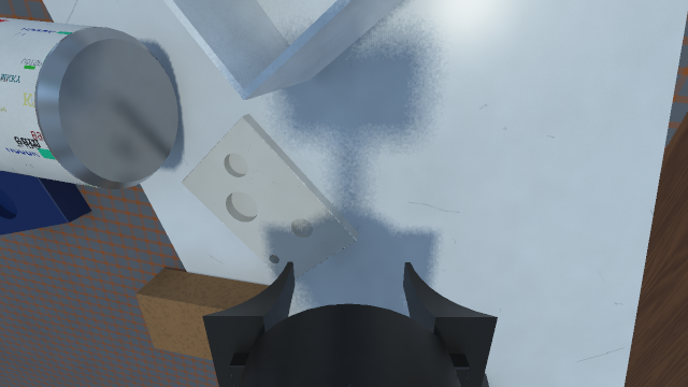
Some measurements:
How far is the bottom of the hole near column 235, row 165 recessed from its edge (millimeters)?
6
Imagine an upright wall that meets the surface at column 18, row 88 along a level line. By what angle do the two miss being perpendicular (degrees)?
22
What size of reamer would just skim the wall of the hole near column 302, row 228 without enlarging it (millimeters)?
14
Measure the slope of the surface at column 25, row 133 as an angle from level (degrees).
1
